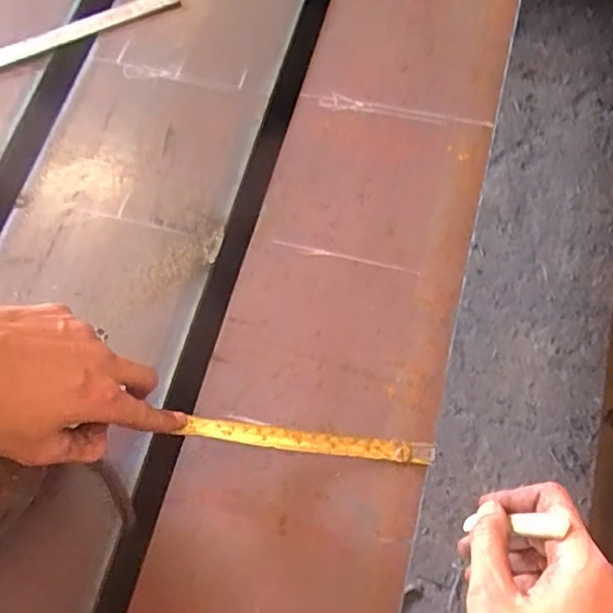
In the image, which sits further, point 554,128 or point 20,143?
point 554,128

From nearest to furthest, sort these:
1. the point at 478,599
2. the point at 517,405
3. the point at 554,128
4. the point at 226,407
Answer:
1. the point at 478,599
2. the point at 226,407
3. the point at 517,405
4. the point at 554,128

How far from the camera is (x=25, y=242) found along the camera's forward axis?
1.652 ft

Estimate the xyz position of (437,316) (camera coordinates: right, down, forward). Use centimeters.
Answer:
(10.3, 0.8, 47.0)

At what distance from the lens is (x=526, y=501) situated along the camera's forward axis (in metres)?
0.332

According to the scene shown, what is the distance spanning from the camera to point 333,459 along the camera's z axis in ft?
1.438

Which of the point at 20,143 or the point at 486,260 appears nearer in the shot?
the point at 20,143

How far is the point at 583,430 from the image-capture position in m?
1.372

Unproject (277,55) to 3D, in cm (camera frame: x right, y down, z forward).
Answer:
(-2.8, -24.2, 57.3)

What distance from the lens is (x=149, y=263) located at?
49.1 centimetres

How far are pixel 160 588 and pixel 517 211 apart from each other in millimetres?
1351

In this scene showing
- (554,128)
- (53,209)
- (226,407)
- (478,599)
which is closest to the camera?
(478,599)

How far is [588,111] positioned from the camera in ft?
5.237

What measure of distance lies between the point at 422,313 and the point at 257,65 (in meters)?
0.286

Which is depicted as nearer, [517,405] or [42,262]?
[42,262]

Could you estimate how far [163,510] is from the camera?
435 mm

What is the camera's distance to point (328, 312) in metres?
0.480

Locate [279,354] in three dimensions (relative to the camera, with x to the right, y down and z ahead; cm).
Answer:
(-2.1, 3.7, 46.6)

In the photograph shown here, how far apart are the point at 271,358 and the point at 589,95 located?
1514mm

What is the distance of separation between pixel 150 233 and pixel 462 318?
1.072 metres

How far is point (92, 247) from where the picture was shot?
1.633 feet

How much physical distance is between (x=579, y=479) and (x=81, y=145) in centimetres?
120.5

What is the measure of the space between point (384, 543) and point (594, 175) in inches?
55.47
